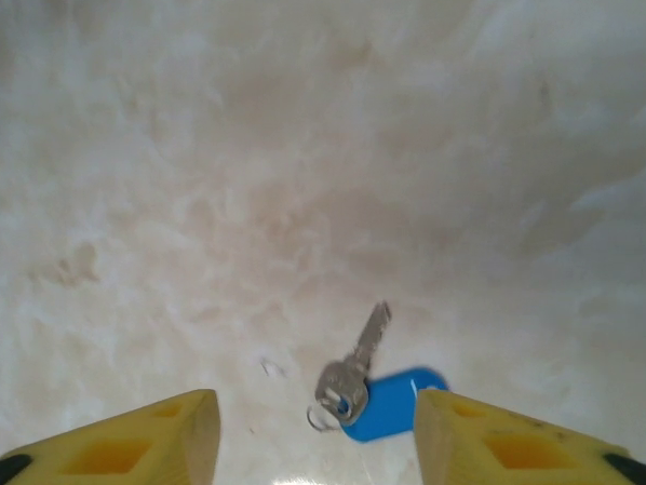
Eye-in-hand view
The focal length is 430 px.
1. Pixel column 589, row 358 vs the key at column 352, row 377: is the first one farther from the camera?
no
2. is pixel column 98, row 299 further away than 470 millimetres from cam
no
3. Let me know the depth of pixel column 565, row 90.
I'd say 15.9 centimetres.
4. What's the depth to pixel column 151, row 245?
Its depth is about 24.6 centimetres.
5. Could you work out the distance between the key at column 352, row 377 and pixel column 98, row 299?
Looks like 17.4 centimetres.
